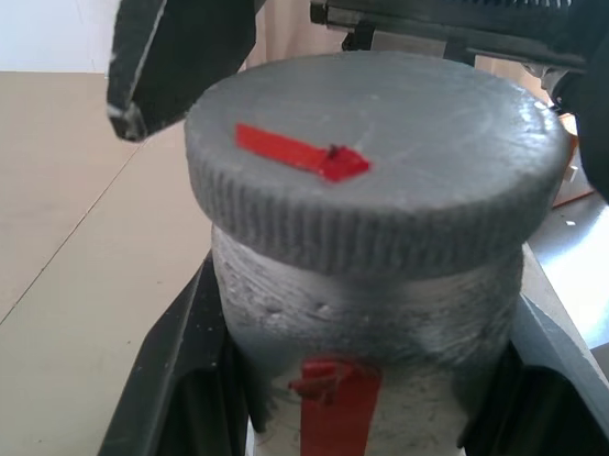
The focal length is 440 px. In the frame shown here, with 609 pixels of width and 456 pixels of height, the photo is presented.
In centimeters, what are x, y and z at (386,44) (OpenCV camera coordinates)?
(2.0, -4.4, 10.2)

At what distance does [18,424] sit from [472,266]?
0.864ft

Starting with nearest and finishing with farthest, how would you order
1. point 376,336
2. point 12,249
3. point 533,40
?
point 376,336
point 533,40
point 12,249

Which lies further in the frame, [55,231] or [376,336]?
[55,231]

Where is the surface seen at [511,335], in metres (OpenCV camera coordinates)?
(0.031, 0.016, 0.065)

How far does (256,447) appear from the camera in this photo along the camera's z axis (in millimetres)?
75

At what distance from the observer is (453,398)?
6.2 cm

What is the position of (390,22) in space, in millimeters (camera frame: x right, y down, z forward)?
(20, -48, 98)

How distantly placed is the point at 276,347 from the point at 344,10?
0.259 ft

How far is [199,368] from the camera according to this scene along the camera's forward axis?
5.8 cm

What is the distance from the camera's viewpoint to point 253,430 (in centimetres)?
7.4

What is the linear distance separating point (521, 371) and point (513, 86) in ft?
0.140

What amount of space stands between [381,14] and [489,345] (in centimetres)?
7.6

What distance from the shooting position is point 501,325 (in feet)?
0.200

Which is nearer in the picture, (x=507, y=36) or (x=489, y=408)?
(x=489, y=408)

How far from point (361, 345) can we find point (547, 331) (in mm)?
32

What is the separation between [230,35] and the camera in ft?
0.260

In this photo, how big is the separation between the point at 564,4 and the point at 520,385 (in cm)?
7.7

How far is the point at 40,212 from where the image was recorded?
378 mm

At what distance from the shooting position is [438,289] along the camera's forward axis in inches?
2.09

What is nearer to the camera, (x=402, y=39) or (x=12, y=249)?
(x=402, y=39)

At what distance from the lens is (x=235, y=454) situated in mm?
67

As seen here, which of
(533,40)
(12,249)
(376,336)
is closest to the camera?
(376,336)
